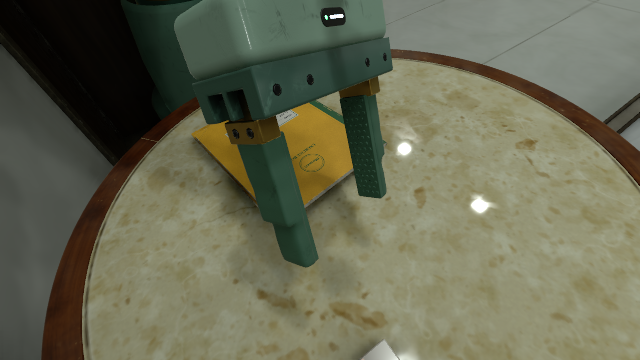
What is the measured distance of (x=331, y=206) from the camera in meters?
0.30

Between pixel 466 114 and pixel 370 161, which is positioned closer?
pixel 370 161

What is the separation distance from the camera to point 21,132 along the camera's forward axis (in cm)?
48.9

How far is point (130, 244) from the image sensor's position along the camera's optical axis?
0.29 metres

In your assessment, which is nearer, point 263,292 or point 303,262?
point 303,262

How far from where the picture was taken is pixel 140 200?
0.33m

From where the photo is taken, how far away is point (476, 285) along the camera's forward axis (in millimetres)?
237

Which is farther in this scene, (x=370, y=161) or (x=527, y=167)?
(x=527, y=167)

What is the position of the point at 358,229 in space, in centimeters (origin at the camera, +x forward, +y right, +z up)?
(27.9, 3.6, -4.6)

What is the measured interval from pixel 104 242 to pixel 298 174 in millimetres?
204

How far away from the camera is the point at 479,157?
32.2cm

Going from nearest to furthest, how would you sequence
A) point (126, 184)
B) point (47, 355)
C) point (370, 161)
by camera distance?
1. point (370, 161)
2. point (47, 355)
3. point (126, 184)

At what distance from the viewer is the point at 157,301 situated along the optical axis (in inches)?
9.92

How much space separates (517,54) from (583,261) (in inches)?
56.88

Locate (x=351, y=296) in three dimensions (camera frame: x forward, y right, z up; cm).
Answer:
(24.0, 2.5, -9.4)

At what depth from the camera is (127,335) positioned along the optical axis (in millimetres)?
236

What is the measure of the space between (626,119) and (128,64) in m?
1.44

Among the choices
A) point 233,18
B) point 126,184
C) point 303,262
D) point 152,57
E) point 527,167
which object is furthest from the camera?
point 152,57

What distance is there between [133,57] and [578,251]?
1290 millimetres

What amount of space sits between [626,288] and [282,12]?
0.31 m

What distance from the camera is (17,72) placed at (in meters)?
0.61

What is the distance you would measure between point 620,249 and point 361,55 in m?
0.27

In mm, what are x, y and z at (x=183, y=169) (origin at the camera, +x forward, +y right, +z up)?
(352, -161, 12)
